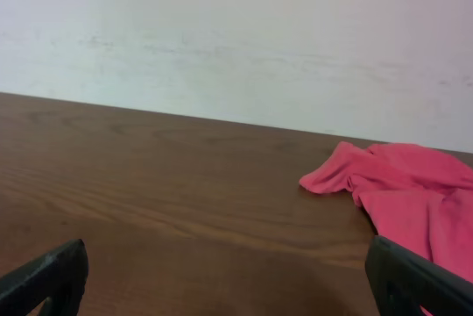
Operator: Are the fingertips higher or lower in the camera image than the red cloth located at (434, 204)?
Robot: lower
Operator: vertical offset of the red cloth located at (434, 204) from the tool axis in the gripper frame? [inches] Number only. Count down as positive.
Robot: 4.7
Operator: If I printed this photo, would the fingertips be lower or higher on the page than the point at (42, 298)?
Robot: higher
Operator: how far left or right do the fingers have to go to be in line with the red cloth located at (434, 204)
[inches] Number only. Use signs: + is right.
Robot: 9.8
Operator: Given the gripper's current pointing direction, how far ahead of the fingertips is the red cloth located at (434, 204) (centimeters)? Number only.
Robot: 21.2
